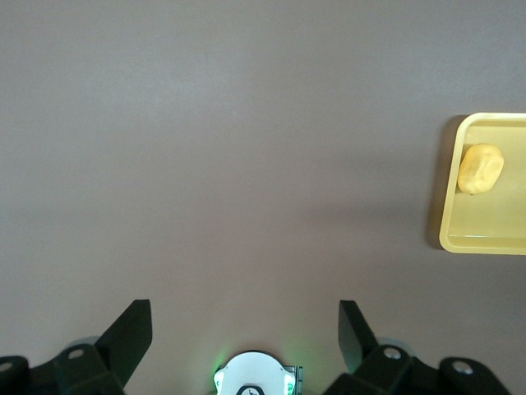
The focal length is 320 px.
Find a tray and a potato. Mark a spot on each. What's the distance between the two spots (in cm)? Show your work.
Tray: pixel (485, 222), depth ≈ 59.8 cm
Potato: pixel (482, 162), depth ≈ 53.1 cm
Offset across the image ≈ 11.7 cm
Depth offset = 59.8 − 53.1 = 6.7 cm
Distance = √(offset across the image² + depth offset²) = √(11.7² + 6.7²) = 13.5 cm
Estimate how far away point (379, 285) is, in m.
0.636
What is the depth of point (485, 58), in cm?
52.3
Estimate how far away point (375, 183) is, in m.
0.587
